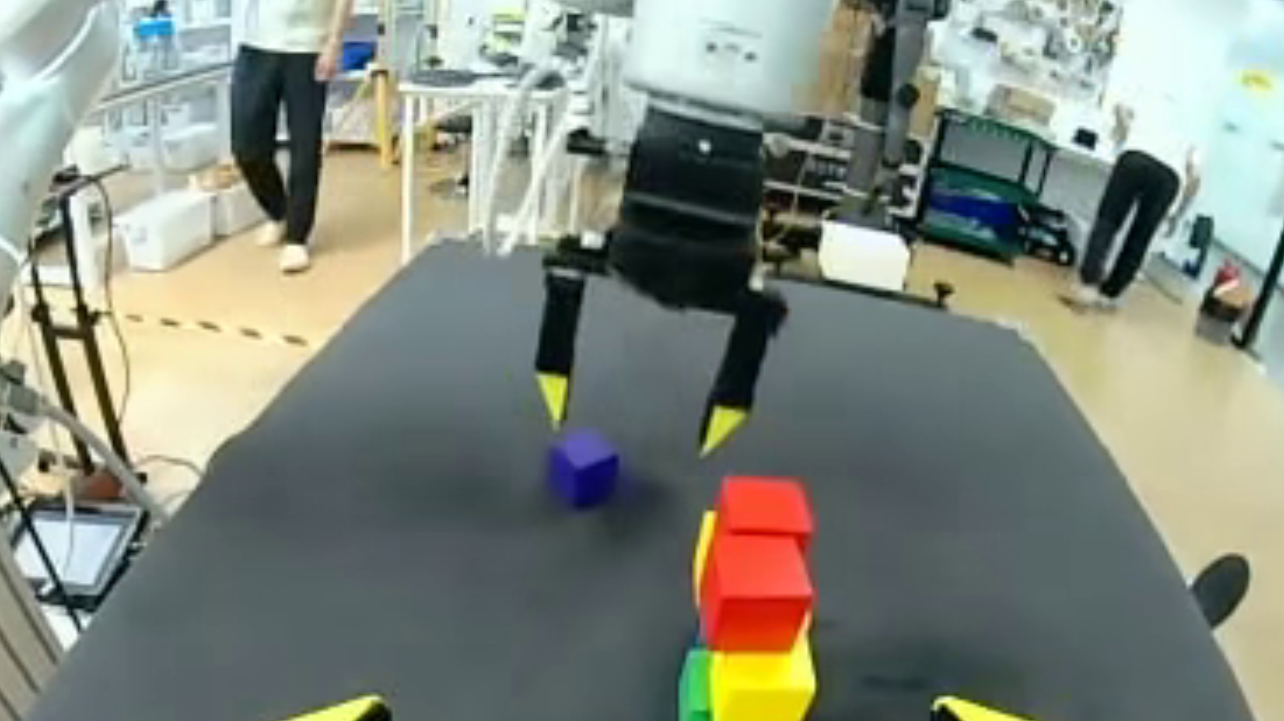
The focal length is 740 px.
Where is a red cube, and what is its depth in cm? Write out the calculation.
Position in the image: (753, 579)
Opposite edges: (752, 650), (764, 538)
Size in the image = √((764 - 752)² + (650 - 538)²) = 113 px
Real size ≈ 3.8 cm
Depth = focal length × real size / size in the image = 740 × 3.8 / 113 = 24.9 cm
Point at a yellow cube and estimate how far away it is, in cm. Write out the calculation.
Position in the image: (760, 687)
Opposite edges: (712, 698), (814, 677)
Size in the image = √((814 - 712)² + (698 - 677)²) = 104 px
Real size ≈ 3.6 cm
Depth = focal length × real size / size in the image = 740 × 3.6 / 104 = 25.6 cm
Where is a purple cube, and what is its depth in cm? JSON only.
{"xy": [582, 460], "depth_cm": 42.5}
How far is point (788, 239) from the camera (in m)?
3.140
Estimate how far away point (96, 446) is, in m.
0.635
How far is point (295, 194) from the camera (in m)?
2.324
